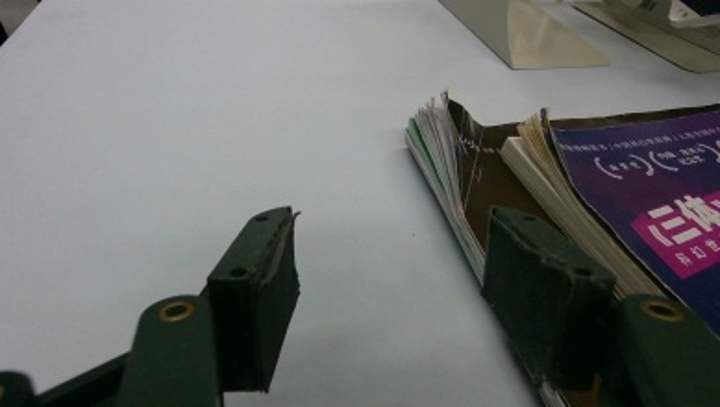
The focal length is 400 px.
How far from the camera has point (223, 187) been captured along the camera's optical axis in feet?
0.560

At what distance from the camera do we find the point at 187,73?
0.235 meters

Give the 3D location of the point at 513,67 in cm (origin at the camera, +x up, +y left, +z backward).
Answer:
(9.1, -10.3, -27.0)

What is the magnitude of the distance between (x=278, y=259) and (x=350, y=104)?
0.522 ft

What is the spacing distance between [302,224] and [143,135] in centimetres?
9.6

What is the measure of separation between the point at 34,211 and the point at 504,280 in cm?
17.1

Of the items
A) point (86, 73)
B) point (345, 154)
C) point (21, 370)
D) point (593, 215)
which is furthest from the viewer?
point (86, 73)

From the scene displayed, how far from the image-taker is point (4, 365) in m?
0.114

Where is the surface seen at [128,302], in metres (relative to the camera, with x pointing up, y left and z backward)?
(-0.032, 0.076, -0.130)

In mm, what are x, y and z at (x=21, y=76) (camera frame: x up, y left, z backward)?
(70, 187, -220)

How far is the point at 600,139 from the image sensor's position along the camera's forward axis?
0.607 ft

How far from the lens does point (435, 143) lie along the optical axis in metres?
0.166

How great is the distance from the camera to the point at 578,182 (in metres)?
0.161

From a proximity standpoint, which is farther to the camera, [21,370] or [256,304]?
[21,370]

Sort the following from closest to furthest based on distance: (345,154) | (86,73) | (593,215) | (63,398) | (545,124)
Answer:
(63,398)
(593,215)
(545,124)
(345,154)
(86,73)

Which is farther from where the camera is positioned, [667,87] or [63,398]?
[667,87]

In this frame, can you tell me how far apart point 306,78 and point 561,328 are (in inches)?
8.09

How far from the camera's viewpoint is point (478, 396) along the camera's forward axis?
0.117m

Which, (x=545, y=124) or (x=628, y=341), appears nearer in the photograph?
(x=628, y=341)

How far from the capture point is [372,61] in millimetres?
261

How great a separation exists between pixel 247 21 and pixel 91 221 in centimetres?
20.0

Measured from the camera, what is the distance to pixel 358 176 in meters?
0.182

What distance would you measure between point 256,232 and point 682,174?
0.184 m
